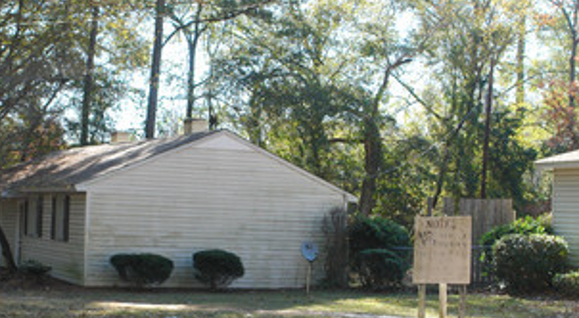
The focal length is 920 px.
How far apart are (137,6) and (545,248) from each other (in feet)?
35.3

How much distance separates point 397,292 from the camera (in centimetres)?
2200

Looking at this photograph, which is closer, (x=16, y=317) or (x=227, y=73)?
(x=16, y=317)

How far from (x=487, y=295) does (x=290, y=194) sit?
5.69 metres

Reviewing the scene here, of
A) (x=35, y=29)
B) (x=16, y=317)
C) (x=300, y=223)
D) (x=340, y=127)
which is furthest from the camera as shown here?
(x=340, y=127)

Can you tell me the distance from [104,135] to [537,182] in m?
17.8

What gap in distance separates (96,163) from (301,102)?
13.4 m

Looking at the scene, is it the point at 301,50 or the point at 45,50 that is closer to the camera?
the point at 45,50

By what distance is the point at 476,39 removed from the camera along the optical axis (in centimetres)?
3425

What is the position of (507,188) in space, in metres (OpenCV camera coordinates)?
(8.33, 1.17, 36.54)

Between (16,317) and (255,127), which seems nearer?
(16,317)

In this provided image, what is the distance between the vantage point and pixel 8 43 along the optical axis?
3109 cm

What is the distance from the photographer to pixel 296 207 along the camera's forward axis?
2356 cm

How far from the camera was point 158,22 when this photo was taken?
118ft

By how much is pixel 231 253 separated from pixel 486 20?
16.6 meters

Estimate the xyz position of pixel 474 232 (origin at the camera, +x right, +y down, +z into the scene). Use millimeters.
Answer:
(4725, 1910, 24247)

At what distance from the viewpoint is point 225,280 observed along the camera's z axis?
859 inches

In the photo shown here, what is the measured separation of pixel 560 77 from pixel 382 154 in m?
9.68

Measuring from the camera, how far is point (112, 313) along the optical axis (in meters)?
14.7

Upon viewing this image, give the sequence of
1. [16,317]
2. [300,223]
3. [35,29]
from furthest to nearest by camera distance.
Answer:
1. [35,29]
2. [300,223]
3. [16,317]

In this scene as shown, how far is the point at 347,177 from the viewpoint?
37.4 meters

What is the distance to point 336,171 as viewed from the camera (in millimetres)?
37637

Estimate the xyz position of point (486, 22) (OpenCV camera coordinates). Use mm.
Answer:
(6986, -4896, 34108)
